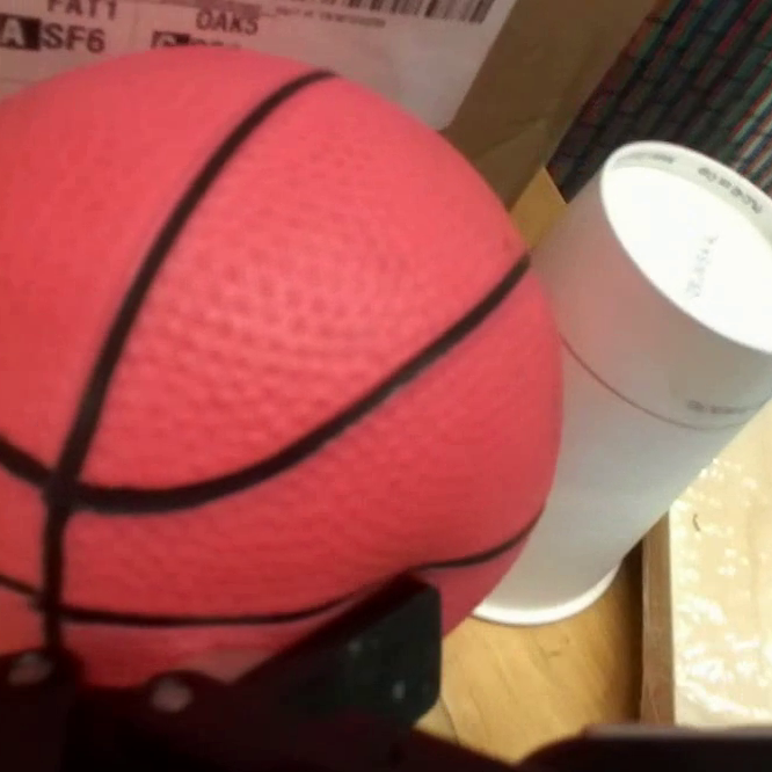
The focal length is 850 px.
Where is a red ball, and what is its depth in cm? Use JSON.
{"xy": [196, 366], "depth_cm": 9.7}
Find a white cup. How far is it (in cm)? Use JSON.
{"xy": [685, 279], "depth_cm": 16.8}
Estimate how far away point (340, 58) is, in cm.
15.1
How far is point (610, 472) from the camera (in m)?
0.185
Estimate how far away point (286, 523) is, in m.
0.103
